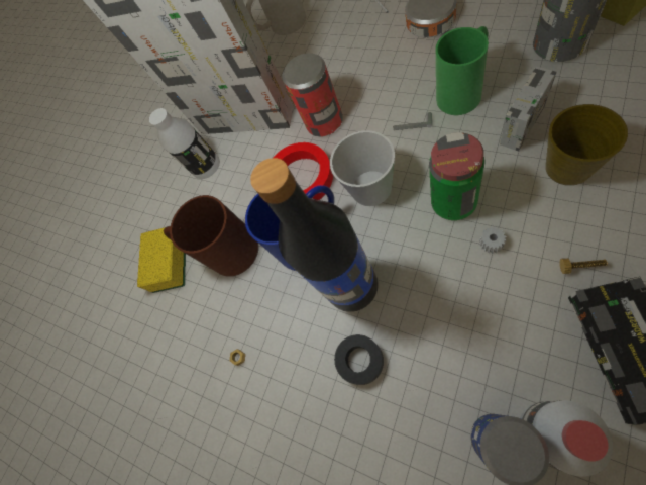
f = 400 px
Q: Give the depth of the bolt seen at (569, 265) relative to the camera. (Unit: m)
A: Close to 0.480 metres.
Q: How far is the can seen at (430, 16) from where the picture was taken, in m?
A: Looks like 0.662 metres.
Q: Compute the depth of the sponge seen at (159, 263) in camera coordinates. (Unit: m)
A: Maybe 0.619 metres.
Q: How far is the gear seen at (494, 235) from where the picture was taken, in m?
A: I'd estimate 0.523 metres.
Q: The sponge seen at (159, 263) to the gear seen at (494, 235), how far, in m?
A: Estimated: 0.489 metres.
Q: depth from camera for the spot at (204, 133)
(Unit: m)
A: That's 0.748 metres.
